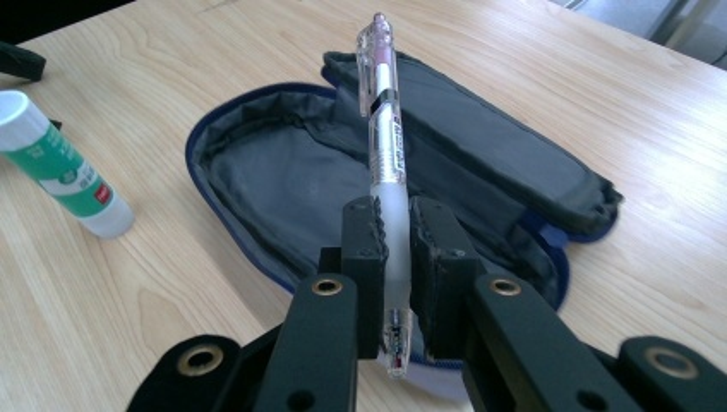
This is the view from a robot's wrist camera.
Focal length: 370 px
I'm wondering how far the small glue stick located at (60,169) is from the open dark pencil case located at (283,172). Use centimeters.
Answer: Around 11.9 cm
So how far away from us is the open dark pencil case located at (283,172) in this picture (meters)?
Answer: Around 0.251 m
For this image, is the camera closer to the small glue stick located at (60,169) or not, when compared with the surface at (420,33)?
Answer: Yes
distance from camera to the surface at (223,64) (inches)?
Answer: Around 13.4 in
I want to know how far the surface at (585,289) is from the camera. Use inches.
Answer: Around 8.5 in
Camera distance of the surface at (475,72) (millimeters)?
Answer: Around 334 mm
